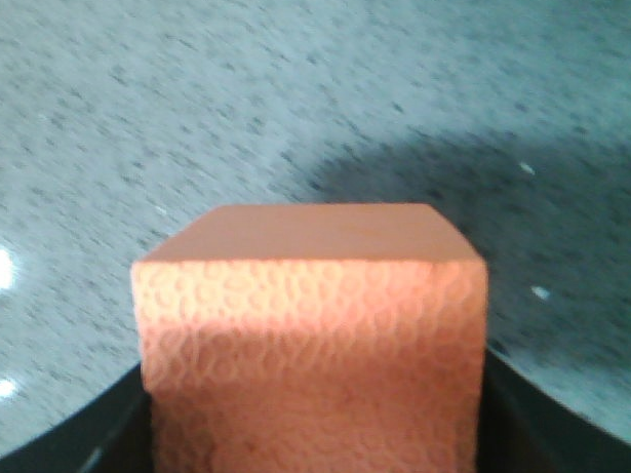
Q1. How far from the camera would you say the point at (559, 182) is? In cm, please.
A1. It's about 16.1 cm away.

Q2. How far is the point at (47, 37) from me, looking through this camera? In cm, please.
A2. 19.9 cm from the camera.

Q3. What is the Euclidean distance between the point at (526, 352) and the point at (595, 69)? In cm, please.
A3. 9.1 cm

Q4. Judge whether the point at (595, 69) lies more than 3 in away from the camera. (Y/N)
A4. Y

